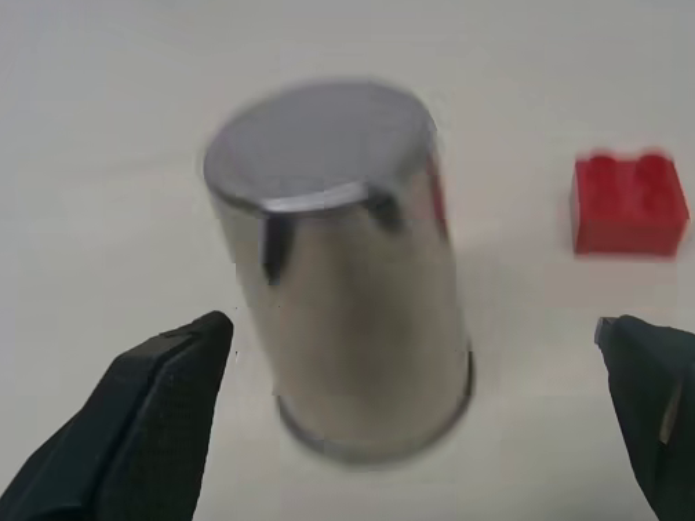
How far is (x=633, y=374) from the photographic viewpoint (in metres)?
0.082

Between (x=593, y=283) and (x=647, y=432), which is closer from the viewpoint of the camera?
(x=647, y=432)

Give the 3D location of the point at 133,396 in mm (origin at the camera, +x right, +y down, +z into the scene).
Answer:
(-27, 17, 68)

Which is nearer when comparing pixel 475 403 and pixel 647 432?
pixel 647 432

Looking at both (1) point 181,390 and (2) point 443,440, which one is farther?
(2) point 443,440

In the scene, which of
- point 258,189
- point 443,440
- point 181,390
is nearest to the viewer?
point 181,390

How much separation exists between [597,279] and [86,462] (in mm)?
163

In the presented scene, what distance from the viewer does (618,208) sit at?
17.3 cm

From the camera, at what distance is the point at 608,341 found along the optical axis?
0.092 meters

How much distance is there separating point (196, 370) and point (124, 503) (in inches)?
0.99

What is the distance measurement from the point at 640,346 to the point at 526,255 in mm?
112

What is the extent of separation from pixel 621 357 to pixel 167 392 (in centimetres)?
7.0

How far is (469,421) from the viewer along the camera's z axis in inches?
5.76

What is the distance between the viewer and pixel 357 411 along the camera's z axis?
13.9 centimetres

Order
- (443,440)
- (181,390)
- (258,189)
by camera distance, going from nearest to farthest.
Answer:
(181,390) → (258,189) → (443,440)

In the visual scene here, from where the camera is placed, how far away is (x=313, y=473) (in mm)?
140

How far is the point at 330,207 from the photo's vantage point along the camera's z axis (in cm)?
10.3

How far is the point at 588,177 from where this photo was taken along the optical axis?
0.599ft

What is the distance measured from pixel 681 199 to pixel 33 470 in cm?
18.5

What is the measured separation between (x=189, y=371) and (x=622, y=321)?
7.0cm

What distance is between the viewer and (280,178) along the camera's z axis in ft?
0.360

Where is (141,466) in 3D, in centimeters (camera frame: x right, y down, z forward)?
(-2.5, 2.5, 6.4)

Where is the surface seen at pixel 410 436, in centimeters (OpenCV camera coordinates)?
(1.7, 4.8, 14.6)
